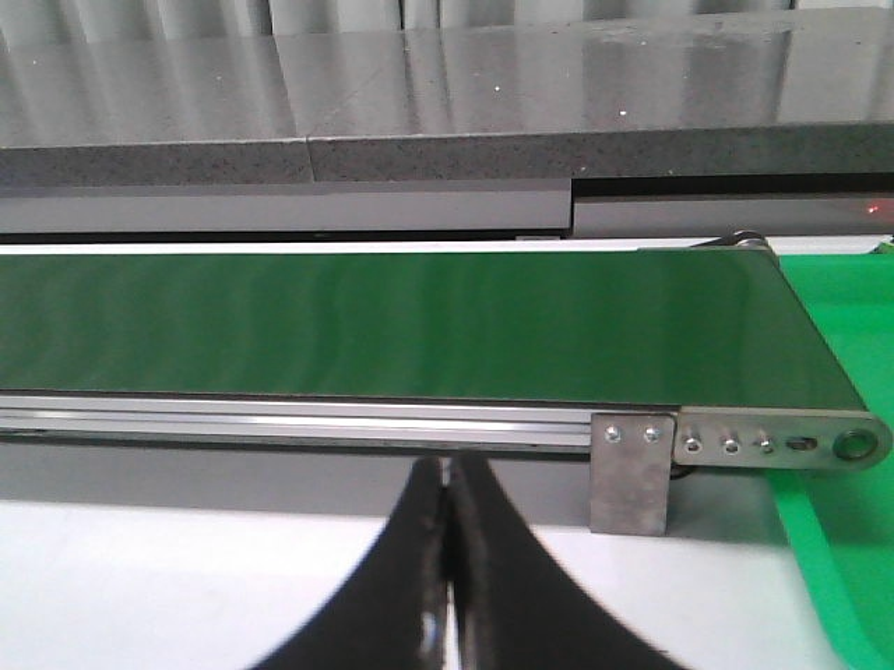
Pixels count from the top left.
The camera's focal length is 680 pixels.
- Horizontal and vertical move so the jaws point at the bright green tray at [836, 517]?
A. right by 176 millimetres, down by 123 millimetres
B. left by 176 millimetres, up by 123 millimetres
C. left by 176 millimetres, down by 123 millimetres
D. right by 176 millimetres, up by 123 millimetres
- A
- remaining gripper advance to the bright green tray at [836, 517]?
A. 679 millimetres
B. 331 millimetres
C. 79 millimetres
D. 162 millimetres
- D
